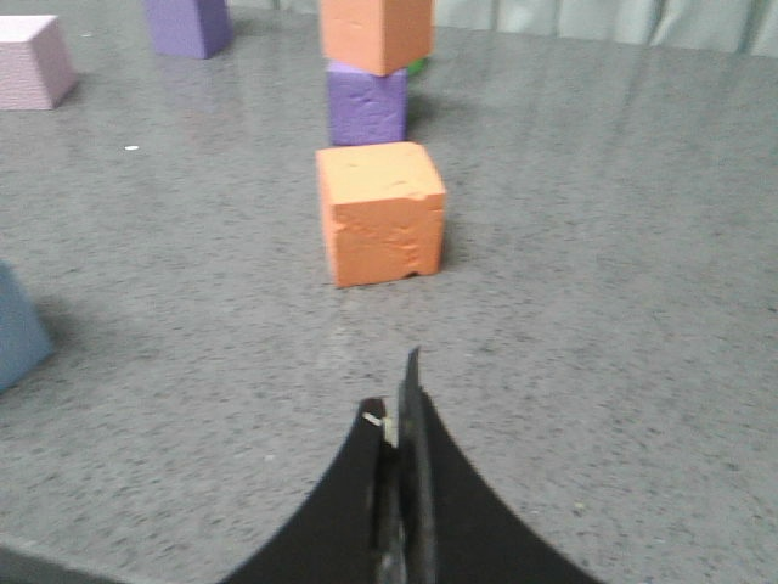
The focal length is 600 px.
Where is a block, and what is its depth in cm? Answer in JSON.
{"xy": [382, 191], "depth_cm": 32.4}
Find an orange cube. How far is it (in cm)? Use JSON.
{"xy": [379, 37], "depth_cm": 41.7}
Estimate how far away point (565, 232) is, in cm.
39.6
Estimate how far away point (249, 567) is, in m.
0.065
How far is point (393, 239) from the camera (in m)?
0.336
